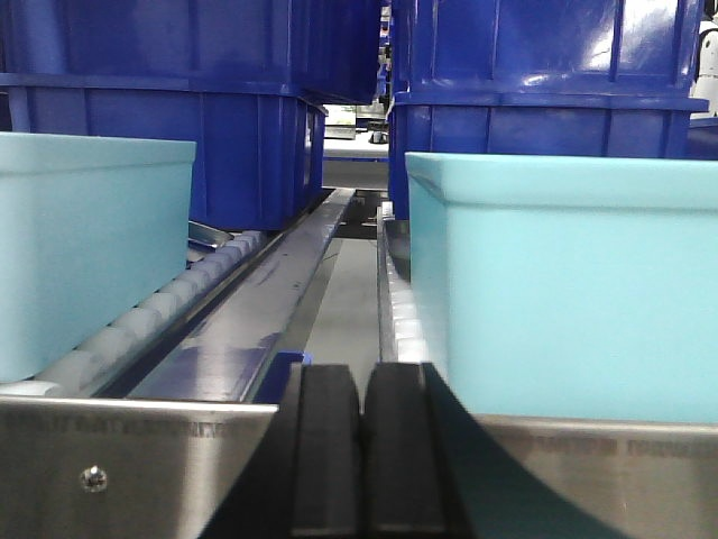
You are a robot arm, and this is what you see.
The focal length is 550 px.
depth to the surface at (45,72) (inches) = 24.4
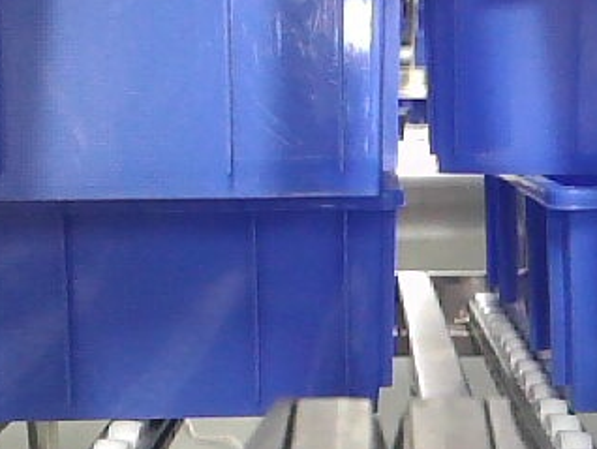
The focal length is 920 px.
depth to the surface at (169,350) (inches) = 27.1
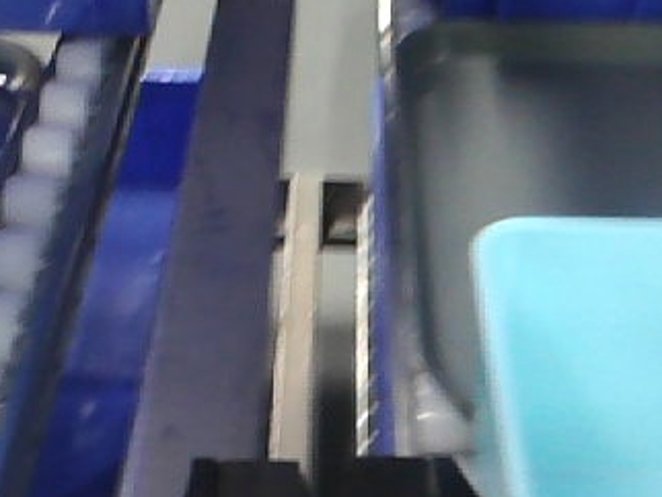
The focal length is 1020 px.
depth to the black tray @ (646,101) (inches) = 18.5
